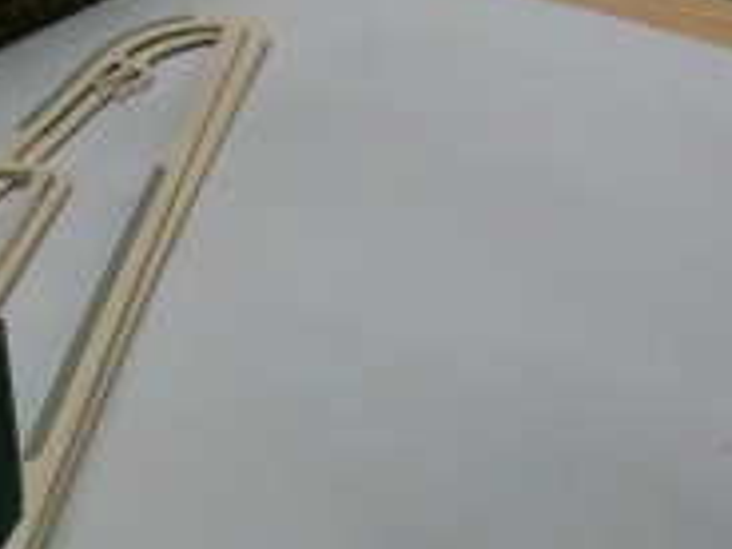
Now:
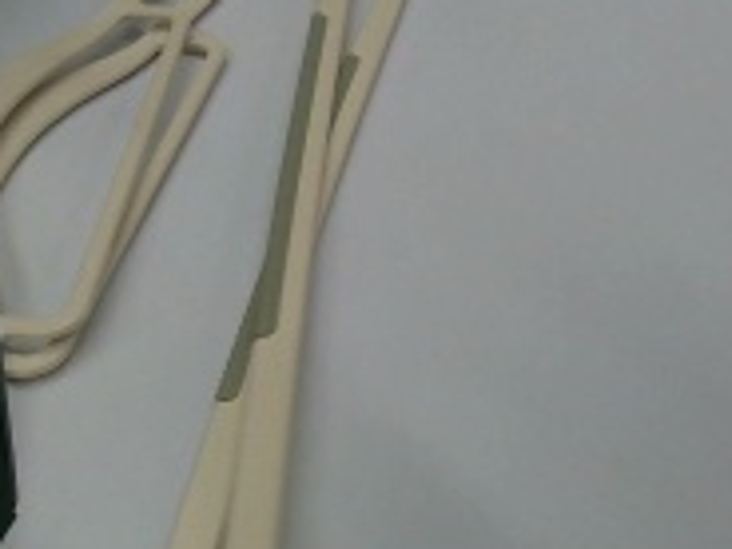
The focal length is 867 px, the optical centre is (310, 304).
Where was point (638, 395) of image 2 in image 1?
[400, 431]
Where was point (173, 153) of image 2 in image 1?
[17, 272]
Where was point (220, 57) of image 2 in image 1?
[64, 187]
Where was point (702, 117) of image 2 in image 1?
[462, 200]
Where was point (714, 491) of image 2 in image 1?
[457, 500]
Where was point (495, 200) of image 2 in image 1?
[290, 285]
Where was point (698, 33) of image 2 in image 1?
[463, 132]
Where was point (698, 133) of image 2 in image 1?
[459, 213]
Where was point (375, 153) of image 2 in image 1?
[191, 255]
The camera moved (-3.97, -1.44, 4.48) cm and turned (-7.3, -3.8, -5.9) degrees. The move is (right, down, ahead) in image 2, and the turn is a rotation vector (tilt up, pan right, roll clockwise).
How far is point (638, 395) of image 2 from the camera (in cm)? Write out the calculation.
In image 1: (400, 431)
Lens distortion: small
Corrected for the turn = (400, 431) rotated by (7.3, 3.8, 5.9) degrees = (449, 332)
Disparity in x = 449 - 638 = -189 px
Pixels from centre = 449 - 310 = 139 px
Depth = (focal length * move right - pixels from centre * move ahead) / disparity = (867 * (-3.97) - 139 * 4.48) / (-189) = (-3441.99 - 622.72) / (-189) = -4064.71 / (-189) = 21.5 cm
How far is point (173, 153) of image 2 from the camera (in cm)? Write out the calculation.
In image 1: (17, 272)
Lens distortion: small
Corrected for the turn = (17, 272) rotated by (7.3, 3.8, 5.9) degrees = (86, 135)
Disparity in x = 86 - 173 = -87 px
Pixels from centre = 86 - 310 = -224 px
Depth = (focal length * move right - pixels from centre * move ahead) / disparity = (867 * (-3.97) - (-224) * 4.48) / (-87) = (-3441.99 - (-1003.52)) / (-87) = -2438.47 / (-87) = 28.0 cm
